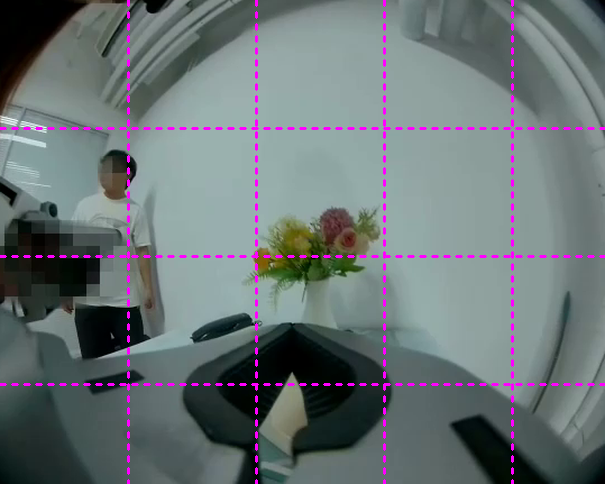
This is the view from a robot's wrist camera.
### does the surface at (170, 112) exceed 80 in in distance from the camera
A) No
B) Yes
A

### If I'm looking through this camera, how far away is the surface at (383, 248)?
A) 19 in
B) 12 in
A

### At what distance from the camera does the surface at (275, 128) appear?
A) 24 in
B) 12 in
A

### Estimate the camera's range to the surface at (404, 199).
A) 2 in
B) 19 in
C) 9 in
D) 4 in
B

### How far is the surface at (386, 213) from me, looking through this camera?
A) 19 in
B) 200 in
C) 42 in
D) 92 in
A

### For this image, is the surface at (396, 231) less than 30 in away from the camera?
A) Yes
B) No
A

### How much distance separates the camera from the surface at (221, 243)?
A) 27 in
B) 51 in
A

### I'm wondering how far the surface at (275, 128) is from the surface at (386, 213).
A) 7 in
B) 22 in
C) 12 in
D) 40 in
B

